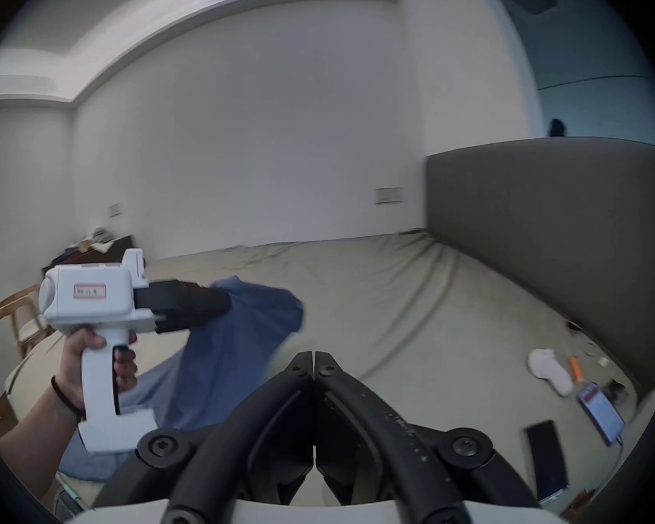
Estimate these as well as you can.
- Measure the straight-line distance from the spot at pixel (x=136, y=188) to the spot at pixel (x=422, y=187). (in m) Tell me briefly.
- The distance is about 2.13 m.
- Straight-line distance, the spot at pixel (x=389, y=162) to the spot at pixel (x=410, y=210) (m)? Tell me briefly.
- My estimate is 0.34 m.
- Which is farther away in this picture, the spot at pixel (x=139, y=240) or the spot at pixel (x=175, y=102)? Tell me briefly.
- The spot at pixel (x=139, y=240) is further away.
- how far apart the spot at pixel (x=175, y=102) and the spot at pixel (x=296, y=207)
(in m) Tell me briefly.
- approx 1.23 m
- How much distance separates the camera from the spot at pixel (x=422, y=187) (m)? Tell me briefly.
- It's 1.31 m away.
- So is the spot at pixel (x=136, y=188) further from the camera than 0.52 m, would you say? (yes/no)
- yes
